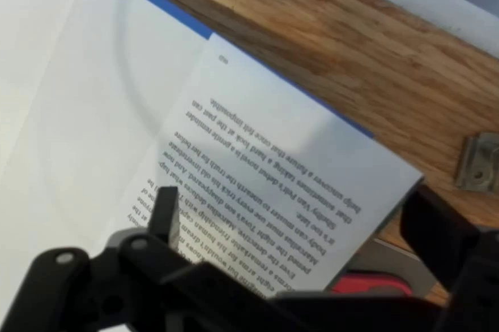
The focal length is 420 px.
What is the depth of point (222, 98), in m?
0.17
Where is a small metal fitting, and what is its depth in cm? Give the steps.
Pixel: (481, 167)
Endpoints: (477, 192), (492, 132)
Span in pixels = sqrt((492 - 477)^2 + (192 - 132)^2) = 62 px
True span: about 3.5 cm
Depth = focal length * true span / span in pixels = 420 * 3.5 / 62 = 23.7 cm
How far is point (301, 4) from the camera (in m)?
0.22
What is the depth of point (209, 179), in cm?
17.5
